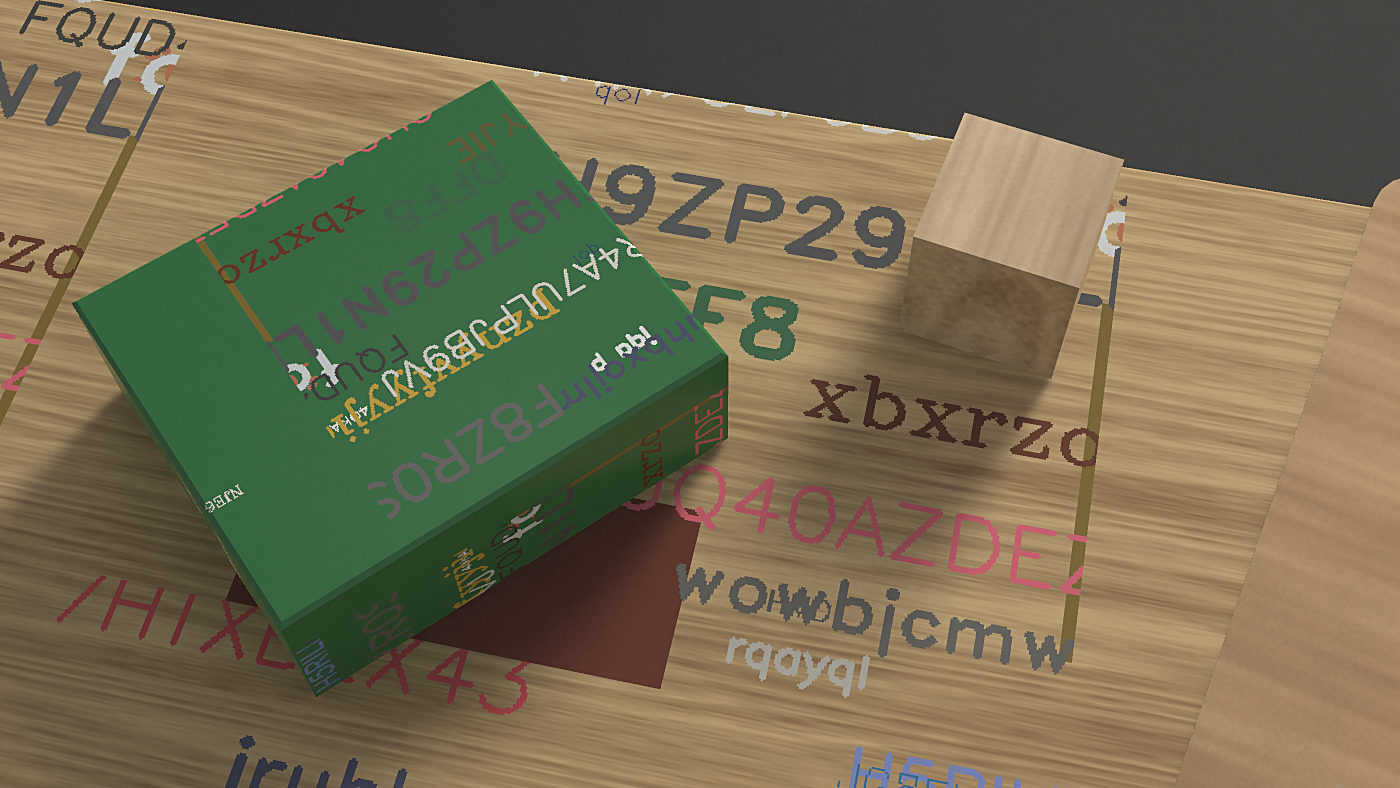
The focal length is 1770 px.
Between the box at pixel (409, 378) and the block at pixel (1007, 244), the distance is 10.1 cm.
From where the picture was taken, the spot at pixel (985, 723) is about 28.1 cm away.
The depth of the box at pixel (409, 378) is 28.1 cm.
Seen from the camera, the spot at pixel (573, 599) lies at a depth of 29.2 cm.
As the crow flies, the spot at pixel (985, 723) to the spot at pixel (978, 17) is 130.1 cm.
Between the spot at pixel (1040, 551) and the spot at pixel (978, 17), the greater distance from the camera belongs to the spot at pixel (978, 17).
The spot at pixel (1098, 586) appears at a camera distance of 29.3 cm.
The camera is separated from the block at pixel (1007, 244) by 29.4 cm.
